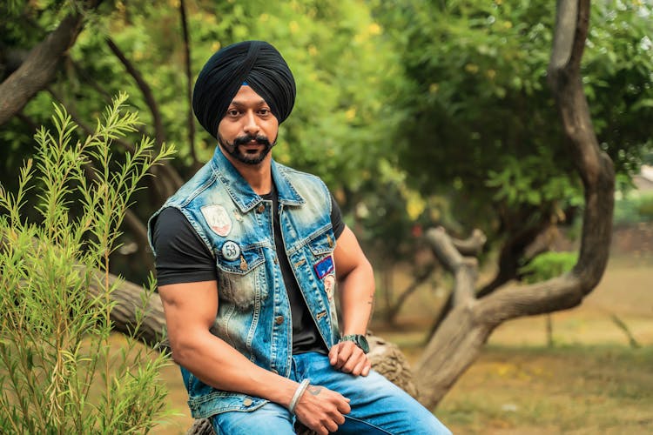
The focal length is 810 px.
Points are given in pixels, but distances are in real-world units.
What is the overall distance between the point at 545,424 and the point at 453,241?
2.05 meters

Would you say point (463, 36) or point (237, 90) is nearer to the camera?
point (237, 90)

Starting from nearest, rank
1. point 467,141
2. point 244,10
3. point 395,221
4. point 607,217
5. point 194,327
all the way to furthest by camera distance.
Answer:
1. point 194,327
2. point 607,217
3. point 244,10
4. point 467,141
5. point 395,221

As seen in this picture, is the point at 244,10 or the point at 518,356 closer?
the point at 244,10

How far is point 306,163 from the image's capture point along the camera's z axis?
1034 centimetres

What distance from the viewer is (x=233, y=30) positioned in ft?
27.2

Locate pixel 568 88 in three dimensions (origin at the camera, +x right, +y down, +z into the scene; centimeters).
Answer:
(174, -93, 579)

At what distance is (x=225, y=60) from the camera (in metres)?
2.79

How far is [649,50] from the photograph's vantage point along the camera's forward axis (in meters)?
7.88

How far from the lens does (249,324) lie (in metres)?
2.82

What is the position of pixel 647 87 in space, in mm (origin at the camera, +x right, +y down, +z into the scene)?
(3195, -1296, 8023)

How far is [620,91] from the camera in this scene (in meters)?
8.27

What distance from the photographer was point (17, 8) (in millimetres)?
5840

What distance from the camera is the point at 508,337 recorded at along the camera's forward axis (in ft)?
48.8

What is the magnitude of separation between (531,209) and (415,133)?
7.49 feet

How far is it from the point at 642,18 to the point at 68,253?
277 inches

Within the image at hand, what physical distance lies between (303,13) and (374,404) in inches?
343

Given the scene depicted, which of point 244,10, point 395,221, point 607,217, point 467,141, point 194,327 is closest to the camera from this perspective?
point 194,327

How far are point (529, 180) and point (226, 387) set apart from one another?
6.88 metres

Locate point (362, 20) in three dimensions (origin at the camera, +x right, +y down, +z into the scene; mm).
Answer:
(617, -3369, 13766)

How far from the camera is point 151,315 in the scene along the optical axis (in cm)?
491

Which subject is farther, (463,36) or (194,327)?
(463,36)

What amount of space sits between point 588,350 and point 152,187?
21.5 ft
